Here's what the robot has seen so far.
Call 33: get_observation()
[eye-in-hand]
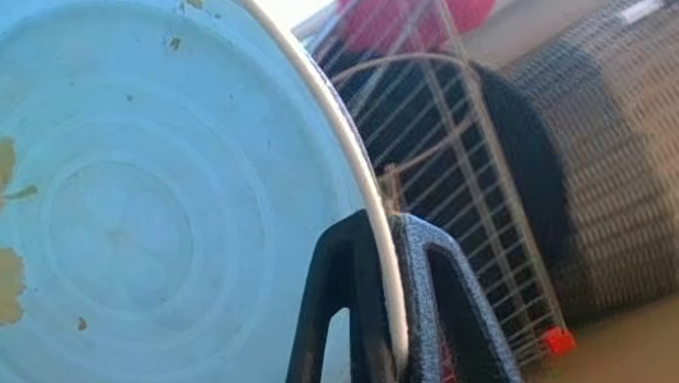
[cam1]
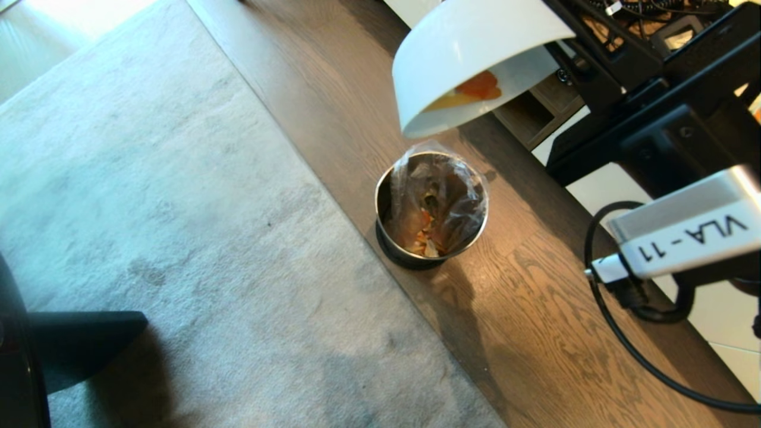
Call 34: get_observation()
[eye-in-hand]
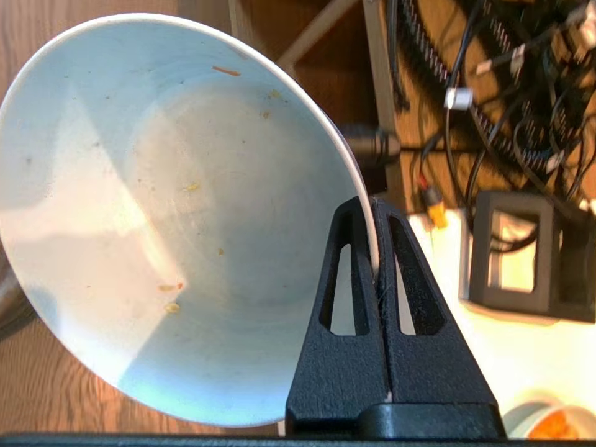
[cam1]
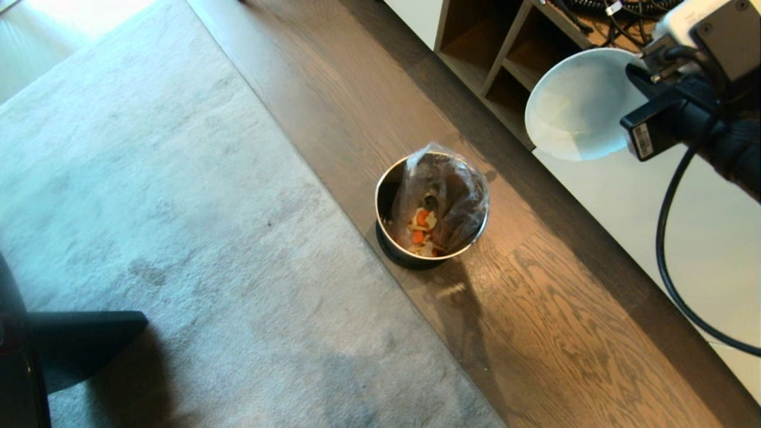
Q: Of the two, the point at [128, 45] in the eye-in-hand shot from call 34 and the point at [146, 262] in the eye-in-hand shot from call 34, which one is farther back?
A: point at [146, 262] in the eye-in-hand shot from call 34
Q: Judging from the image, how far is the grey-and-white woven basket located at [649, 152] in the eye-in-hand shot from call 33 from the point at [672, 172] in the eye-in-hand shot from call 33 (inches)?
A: 1.5
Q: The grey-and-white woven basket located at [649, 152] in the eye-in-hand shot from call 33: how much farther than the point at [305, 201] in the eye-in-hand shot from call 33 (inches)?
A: 34.9
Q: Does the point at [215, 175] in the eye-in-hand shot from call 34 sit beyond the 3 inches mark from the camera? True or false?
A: true
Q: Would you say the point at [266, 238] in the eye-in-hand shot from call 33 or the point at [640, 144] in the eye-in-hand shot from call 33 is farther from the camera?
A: point at [640, 144] in the eye-in-hand shot from call 33
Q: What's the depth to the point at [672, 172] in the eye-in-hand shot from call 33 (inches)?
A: 40.6
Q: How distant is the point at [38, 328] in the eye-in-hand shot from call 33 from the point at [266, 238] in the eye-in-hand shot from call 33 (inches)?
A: 2.3
